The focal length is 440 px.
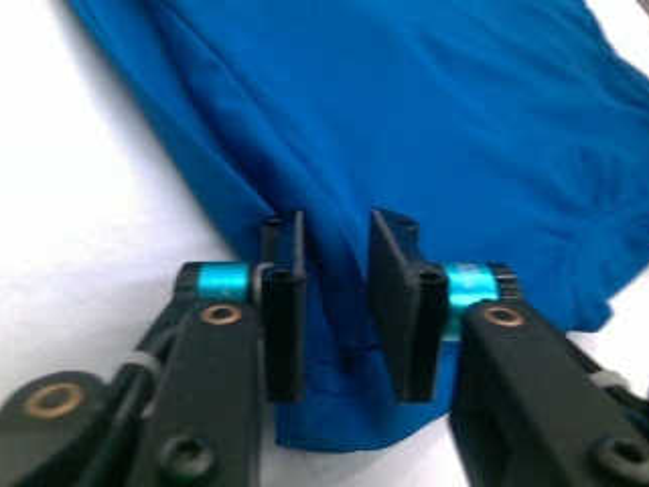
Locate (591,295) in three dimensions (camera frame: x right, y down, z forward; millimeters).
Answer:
(96, 19, 164)

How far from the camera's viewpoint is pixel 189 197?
0.097m

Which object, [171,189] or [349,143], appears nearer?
[171,189]

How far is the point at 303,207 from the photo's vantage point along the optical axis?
4.11 inches

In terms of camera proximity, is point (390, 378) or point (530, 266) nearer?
point (390, 378)

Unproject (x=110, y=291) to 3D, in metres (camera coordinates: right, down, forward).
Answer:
(-0.046, 0.010, 0.091)

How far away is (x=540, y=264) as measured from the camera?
162 mm

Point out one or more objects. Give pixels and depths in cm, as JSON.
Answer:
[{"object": "corner hem", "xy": [331, 335], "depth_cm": 10.0}]

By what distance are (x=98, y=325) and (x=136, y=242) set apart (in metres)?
0.021

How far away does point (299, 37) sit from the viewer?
0.156m

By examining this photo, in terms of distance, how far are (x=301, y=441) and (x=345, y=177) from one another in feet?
0.233

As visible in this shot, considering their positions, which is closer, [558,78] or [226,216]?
[226,216]

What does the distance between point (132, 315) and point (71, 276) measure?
1.5 centimetres

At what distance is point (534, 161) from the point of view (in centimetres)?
19.0

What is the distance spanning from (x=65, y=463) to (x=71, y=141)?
0.080 meters

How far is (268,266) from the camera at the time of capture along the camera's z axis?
0.082 meters

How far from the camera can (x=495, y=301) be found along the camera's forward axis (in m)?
0.078

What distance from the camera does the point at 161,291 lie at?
0.318 feet
